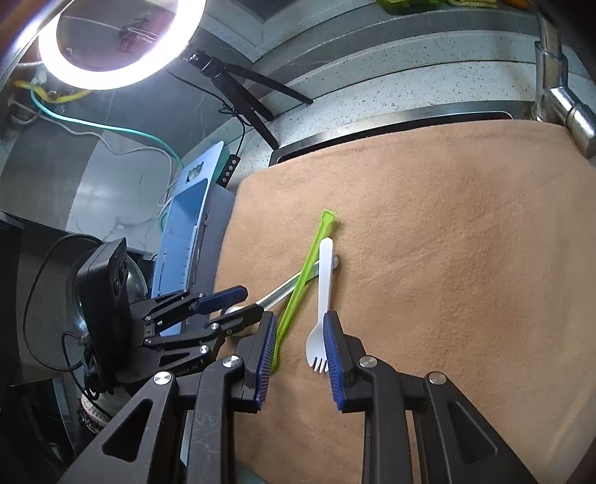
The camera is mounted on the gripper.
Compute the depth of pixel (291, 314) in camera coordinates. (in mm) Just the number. 212
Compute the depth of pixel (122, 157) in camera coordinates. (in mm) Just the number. 449
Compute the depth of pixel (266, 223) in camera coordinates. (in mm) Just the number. 263
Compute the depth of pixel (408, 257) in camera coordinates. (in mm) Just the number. 156
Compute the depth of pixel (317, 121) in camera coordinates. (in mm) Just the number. 311
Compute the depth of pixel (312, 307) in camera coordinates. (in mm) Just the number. 202
